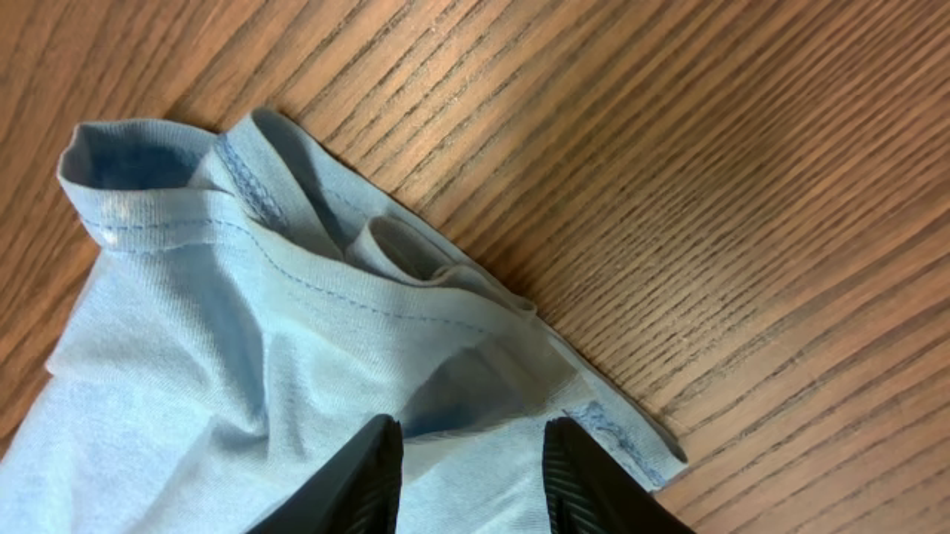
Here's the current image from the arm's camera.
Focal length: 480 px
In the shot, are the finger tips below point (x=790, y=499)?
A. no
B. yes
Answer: A
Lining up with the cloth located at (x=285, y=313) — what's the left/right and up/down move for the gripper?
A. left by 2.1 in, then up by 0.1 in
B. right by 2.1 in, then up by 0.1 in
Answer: A
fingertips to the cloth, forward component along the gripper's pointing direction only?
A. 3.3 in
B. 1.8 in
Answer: B
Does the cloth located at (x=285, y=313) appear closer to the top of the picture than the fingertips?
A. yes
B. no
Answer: A
